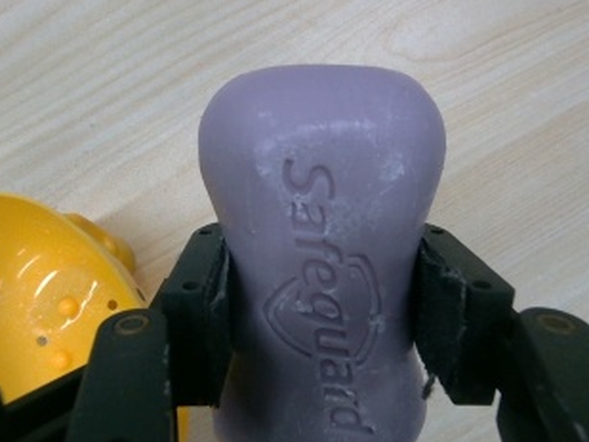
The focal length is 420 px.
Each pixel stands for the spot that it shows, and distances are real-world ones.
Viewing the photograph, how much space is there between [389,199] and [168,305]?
4.1 cm

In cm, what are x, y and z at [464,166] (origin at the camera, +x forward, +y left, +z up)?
(20.3, -8.2, 2.6)

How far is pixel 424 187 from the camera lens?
0.239 ft

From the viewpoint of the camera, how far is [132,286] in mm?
140

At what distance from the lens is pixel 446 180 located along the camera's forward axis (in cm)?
20.2

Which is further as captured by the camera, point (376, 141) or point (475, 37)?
point (475, 37)

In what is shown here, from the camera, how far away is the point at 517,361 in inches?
2.58

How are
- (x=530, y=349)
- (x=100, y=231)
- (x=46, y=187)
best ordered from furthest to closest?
(x=46, y=187), (x=100, y=231), (x=530, y=349)

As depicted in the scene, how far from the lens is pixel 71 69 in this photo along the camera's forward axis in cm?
19.0

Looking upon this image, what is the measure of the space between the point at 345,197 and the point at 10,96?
192mm

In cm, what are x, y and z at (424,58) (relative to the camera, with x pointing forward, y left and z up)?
(20.3, -6.3, 7.9)

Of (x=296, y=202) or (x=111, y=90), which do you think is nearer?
(x=296, y=202)

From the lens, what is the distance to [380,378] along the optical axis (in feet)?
0.246

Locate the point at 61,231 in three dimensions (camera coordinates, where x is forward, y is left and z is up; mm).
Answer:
(145, 83, -4)

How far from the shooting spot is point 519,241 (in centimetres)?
20.3

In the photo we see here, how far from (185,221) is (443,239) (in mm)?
130

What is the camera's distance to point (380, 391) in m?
0.075

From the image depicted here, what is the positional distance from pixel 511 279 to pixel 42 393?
20.1cm

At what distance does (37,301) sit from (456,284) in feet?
0.520

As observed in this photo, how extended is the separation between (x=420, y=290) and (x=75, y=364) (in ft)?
0.473

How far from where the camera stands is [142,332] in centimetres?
6.5

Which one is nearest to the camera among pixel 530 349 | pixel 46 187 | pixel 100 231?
pixel 530 349

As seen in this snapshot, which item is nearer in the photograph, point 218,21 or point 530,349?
point 530,349
